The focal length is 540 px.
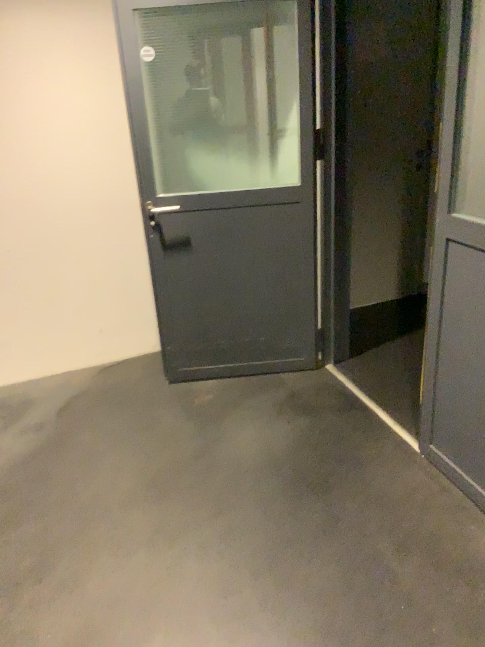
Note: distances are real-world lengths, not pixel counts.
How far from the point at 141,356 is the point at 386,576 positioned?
2.10 metres

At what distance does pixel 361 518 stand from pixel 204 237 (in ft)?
4.92

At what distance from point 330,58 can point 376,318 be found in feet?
5.79

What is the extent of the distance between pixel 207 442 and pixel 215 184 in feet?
4.09

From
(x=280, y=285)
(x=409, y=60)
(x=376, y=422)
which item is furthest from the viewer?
(x=409, y=60)

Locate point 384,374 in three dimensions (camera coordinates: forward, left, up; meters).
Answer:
(2.99, -0.79, -0.32)

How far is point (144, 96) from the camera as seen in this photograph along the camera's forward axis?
8.14 ft

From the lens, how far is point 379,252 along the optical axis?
12.6 feet

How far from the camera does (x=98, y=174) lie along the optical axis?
2.98 m

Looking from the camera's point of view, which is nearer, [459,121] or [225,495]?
[459,121]

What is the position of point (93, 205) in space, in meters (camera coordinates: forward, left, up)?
(3.03, 0.83, 0.63)

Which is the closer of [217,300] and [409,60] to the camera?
[217,300]

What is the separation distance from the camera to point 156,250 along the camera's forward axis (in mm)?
2736

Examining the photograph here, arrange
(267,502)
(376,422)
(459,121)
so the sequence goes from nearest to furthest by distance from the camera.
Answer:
(459,121) → (267,502) → (376,422)

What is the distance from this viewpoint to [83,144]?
290cm

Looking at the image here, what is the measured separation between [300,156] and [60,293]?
5.14 ft

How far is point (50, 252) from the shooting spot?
9.94 ft

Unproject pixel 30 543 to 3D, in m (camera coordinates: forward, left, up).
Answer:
(2.03, 0.79, -0.85)

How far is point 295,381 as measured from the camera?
300 cm

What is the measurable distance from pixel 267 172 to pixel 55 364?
67.4 inches

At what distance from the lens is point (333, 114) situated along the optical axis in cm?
263

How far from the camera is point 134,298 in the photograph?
3.32 metres
